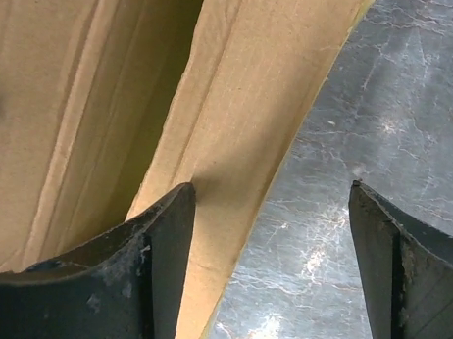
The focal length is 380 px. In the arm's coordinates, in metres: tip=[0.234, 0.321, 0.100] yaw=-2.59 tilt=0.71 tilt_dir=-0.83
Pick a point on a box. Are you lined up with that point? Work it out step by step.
Box: at (88, 3)
Where the gripper would land if lowered vertically: (271, 193)
Offset right in the picture: about -0.056 m
Offset up in the picture: about 0.069 m
Picture right, in the arm's axes = (cos(yaw), sin(yaw)) = (cos(-2.59), sin(-2.59)) = (-0.852, -0.524)
Picture up, in the arm's axes = (-sin(yaw), cos(yaw)) = (0.524, -0.852)
Move = offset right * picture right + offset up * picture up = -0.056 * (-0.852, -0.524) + 0.069 * (0.524, -0.852) = (0.084, -0.029) m
New position = tip + move = (0.234, 0.321) + (0.084, -0.029) = (0.318, 0.292) m
Distance to move = sqrt(0.084^2 + (-0.029)^2) = 0.089 m
Lined up (within 0.02 m)? 0.089 >= 0.02, so no
